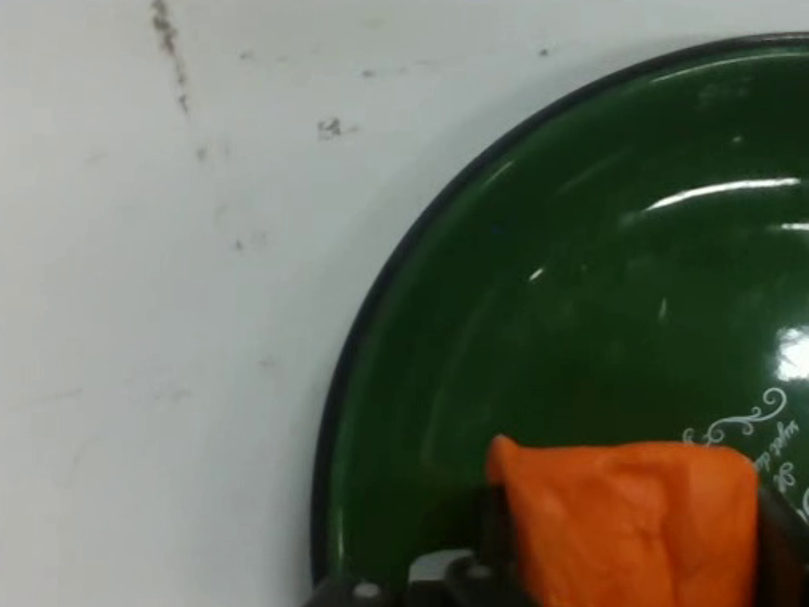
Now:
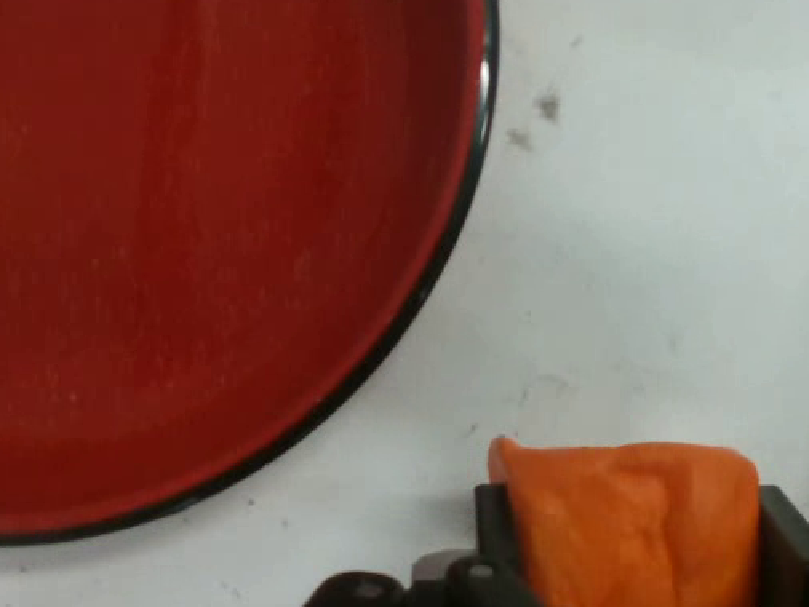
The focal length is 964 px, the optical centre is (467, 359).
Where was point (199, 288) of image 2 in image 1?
out of view
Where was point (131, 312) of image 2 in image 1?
out of view
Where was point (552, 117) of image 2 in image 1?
out of view
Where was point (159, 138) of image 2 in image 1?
out of view
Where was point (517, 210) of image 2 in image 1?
out of view
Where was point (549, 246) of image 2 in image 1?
out of view
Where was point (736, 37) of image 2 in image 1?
out of view
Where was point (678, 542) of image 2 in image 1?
moved
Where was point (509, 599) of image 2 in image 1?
on the gripper
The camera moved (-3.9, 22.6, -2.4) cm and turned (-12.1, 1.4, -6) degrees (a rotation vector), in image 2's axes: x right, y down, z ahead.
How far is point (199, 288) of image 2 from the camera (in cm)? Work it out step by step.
Match in image 1: out of view, so can't triangulate
Depth ≈ 26.4 cm
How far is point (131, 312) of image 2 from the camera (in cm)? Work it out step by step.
Match in image 1: out of view, so can't triangulate
Depth ≈ 26.4 cm
